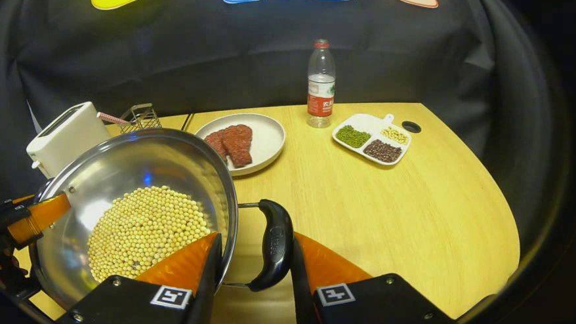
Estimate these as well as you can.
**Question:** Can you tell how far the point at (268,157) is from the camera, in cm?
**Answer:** 41.0 cm

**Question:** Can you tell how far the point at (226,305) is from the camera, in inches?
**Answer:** 7.6 in

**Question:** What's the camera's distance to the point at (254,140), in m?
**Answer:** 0.459 m

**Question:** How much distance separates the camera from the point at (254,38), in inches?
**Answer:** 17.2 in

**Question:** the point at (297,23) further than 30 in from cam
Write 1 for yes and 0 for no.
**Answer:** 0

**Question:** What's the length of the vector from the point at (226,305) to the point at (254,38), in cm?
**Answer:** 60.3 cm

